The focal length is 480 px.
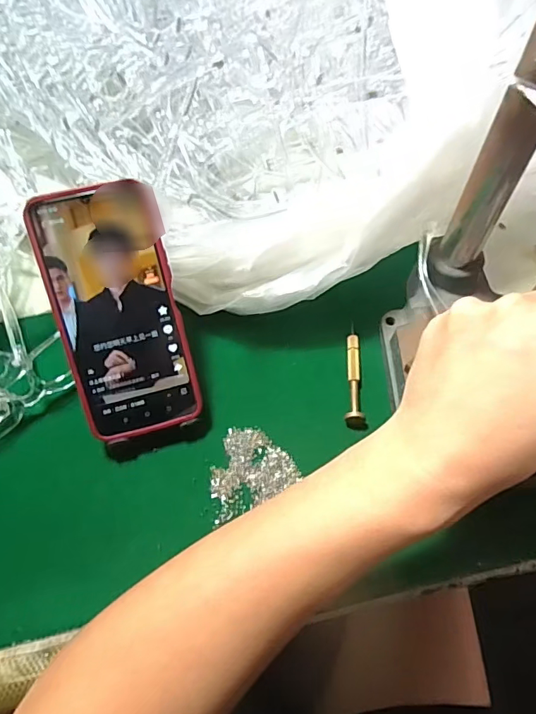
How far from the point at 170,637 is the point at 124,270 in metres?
0.220

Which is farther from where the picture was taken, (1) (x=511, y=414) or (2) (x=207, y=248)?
(2) (x=207, y=248)

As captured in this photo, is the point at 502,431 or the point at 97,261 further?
the point at 97,261

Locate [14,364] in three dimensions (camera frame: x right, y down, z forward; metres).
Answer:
(-0.188, 0.005, 0.355)

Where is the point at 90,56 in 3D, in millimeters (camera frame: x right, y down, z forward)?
(-141, -240, 381)

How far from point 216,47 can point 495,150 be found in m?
0.257

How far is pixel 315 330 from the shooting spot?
0.401m

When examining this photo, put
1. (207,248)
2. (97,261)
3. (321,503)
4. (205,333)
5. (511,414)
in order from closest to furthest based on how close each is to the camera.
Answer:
1. (511,414)
2. (321,503)
3. (97,261)
4. (207,248)
5. (205,333)

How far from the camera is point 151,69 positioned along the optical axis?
391 millimetres

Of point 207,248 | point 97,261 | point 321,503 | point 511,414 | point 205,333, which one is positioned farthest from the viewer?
point 205,333

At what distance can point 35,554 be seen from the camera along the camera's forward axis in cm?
32.9

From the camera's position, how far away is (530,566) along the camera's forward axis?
0.315 metres

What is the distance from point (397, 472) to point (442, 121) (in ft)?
0.838

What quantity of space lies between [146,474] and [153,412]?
4.5 cm

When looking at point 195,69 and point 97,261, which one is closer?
point 97,261

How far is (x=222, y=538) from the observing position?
0.754 ft

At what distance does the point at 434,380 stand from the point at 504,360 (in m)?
0.032

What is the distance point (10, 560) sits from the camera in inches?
12.97

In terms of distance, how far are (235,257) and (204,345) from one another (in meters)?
0.083

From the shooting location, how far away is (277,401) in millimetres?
372

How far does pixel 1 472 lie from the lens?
0.354 metres

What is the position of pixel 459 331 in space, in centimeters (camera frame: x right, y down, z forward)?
(8.8, -1.2, 21.9)

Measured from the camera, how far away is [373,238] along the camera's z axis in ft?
1.117
